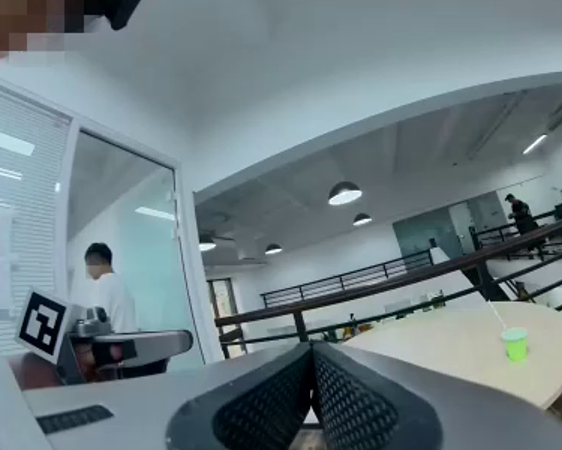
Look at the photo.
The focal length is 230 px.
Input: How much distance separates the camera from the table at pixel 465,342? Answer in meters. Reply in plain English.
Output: The table at pixel 465,342 has a depth from the camera of 0.61 meters.
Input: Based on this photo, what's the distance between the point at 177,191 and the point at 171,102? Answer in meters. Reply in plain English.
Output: The point at 177,191 and the point at 171,102 sit about 1.06 meters from each other.
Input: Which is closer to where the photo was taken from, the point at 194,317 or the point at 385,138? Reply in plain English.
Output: Out of the point at 194,317 and the point at 385,138, closest to the camera is the point at 194,317.
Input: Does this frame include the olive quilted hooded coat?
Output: no
